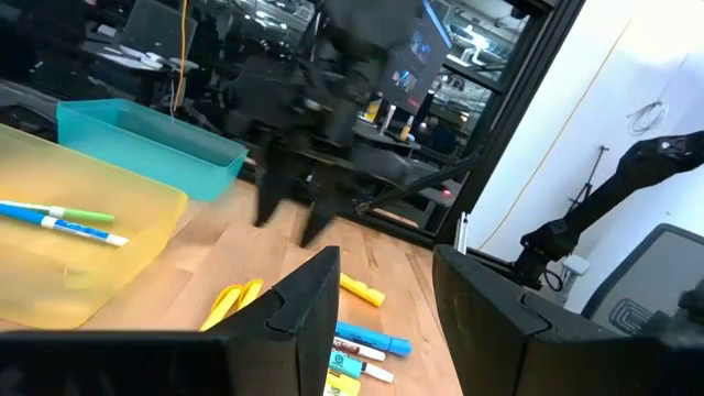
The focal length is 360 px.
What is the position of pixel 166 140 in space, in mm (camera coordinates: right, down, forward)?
(-364, -118, 684)

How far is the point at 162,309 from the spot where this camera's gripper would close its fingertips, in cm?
29.5

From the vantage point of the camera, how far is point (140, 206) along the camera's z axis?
16.28 inches

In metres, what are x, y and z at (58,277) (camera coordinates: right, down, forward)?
(-0.206, 0.053, 0.245)

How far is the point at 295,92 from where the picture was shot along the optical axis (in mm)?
281

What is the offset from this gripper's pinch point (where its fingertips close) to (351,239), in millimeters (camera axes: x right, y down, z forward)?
(-17, 53, 569)

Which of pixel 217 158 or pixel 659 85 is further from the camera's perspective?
pixel 659 85

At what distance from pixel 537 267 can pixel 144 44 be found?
2.828 metres

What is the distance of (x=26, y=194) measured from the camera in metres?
0.400

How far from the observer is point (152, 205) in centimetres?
41.4

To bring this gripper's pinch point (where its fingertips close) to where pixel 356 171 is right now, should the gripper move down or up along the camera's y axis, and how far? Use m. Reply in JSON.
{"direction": "up", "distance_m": 0.044}

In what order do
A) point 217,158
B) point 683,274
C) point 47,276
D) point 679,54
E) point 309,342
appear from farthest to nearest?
point 679,54
point 683,274
point 217,158
point 47,276
point 309,342

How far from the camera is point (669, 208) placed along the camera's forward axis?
3.670ft

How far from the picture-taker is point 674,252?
32.75 inches

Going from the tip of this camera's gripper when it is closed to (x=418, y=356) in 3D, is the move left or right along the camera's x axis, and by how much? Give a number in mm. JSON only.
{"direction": "right", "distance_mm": 64}

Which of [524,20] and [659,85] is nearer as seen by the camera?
[524,20]

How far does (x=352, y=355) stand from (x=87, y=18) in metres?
2.184

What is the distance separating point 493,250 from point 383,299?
0.504m

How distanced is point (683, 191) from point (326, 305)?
148.2cm

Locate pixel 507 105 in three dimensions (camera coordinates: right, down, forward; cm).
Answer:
(31.2, -19.7, 72.4)

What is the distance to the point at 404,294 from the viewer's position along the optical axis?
0.555 m

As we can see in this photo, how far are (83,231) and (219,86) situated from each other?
2728 millimetres

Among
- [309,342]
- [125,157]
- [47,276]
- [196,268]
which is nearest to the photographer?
[309,342]

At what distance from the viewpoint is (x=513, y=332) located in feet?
0.200

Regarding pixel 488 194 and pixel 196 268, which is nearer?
pixel 196 268

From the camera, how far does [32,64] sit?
1.691 meters

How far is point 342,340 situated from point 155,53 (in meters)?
2.738
